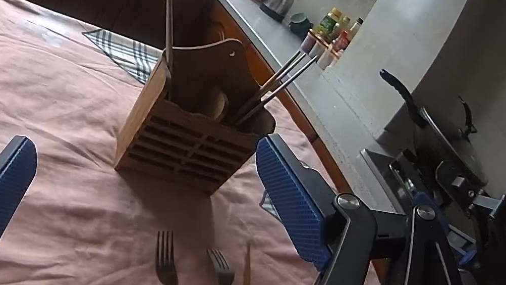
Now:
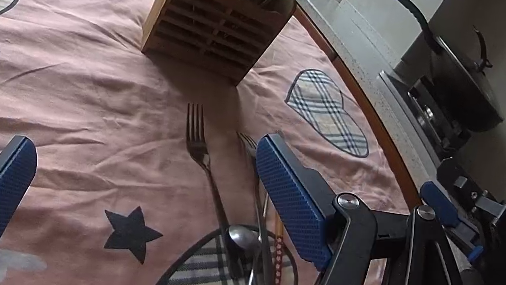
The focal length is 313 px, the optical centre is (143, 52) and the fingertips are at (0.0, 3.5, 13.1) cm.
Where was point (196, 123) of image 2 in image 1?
[165, 252]
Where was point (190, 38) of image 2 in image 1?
[164, 159]
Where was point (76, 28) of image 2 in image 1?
[49, 149]
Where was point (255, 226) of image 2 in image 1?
out of view
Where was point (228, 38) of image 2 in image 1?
[202, 158]
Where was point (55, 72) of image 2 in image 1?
[27, 203]
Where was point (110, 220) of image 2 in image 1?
out of view
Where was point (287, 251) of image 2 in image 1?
out of view
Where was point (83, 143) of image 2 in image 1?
[56, 278]
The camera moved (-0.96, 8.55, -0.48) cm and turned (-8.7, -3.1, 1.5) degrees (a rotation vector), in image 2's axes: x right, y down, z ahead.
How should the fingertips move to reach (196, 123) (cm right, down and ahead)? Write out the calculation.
Same point in image 1: (165, 252)
Lens distortion: too large to triangulate
Estimated depth ≈ 31.3 cm
Right of the camera ≈ 5.4 cm
Down from the camera ≈ 7.3 cm
Offset = (right, down, depth) - fingertips = (5.4, 7.3, 31.3) - (0.0, 3.5, 13.1) = (5.4, 3.8, 18.2) cm
Would the fingertips close on that exact spot? no
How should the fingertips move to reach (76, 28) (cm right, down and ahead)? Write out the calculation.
Same point in image 1: (49, 149)
Lens distortion: too large to triangulate
Estimated depth ≈ 34.6 cm
Right of the camera = (x - centre x) · depth / focal length = (76 - 143) · 34.6 / 313 = -7.4 cm
Down from the camera = (y - centre y) · depth / focal length = (28 - 52) · 34.6 / 313 = -2.7 cm
Offset = (right, down, depth) - fingertips = (-7.4, -2.7, 34.6) - (0.0, 3.5, 13.1) = (-7.4, -6.2, 21.5) cm
Would the fingertips close on that exact spot? no
